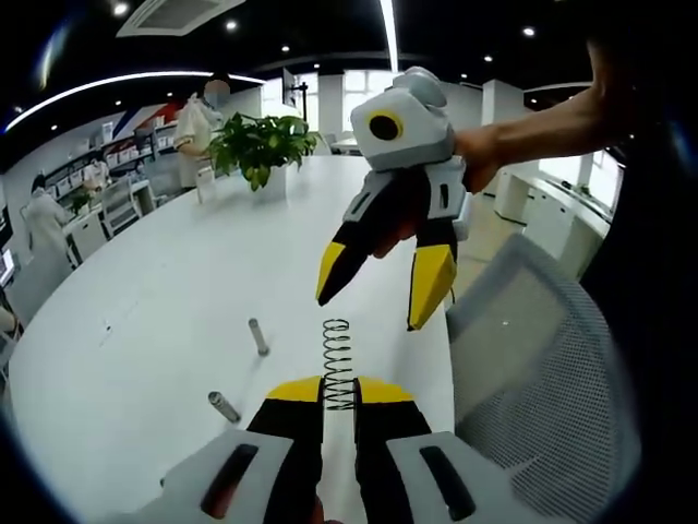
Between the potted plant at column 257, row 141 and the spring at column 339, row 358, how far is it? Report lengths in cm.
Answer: About 65.1 centimetres apart.
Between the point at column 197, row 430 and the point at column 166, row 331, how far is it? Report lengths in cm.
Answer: About 18.5 centimetres apart.
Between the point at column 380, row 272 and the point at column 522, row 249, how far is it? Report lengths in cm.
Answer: About 25.3 centimetres apart.
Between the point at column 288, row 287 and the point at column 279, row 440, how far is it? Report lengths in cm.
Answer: About 33.8 centimetres apart.
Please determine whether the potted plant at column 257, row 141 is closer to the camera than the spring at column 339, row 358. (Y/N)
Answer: N
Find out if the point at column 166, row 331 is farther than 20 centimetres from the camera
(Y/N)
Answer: Y
